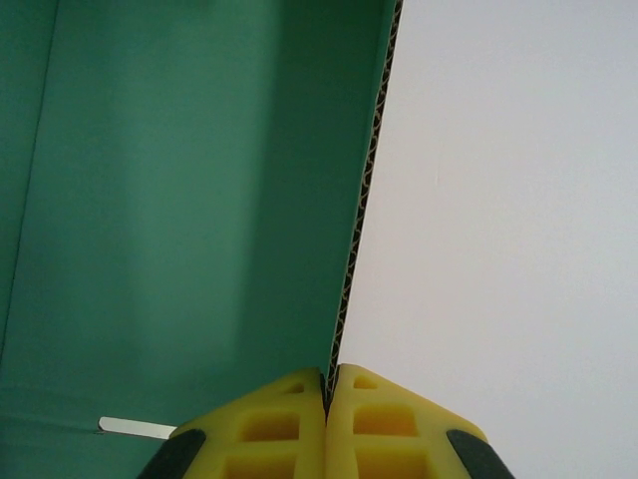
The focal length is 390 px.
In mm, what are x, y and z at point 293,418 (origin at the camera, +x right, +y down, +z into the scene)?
(-5, 32, 70)

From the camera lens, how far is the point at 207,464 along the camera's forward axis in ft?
0.18

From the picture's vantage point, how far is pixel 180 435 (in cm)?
6.2

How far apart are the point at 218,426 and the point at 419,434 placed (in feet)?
0.11

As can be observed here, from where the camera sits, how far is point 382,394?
0.07m

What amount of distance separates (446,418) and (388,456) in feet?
0.05

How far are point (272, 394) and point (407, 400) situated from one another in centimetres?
2.6

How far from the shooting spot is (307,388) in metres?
0.08

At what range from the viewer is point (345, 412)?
0.07 metres

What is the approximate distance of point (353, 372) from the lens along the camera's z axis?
3.36 inches

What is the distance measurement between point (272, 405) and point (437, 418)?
0.03 metres

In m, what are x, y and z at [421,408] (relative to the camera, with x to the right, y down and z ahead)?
(0.018, 0.030, 0.070)

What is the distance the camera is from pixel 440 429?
0.206 ft

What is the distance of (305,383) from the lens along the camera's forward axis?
0.08 meters
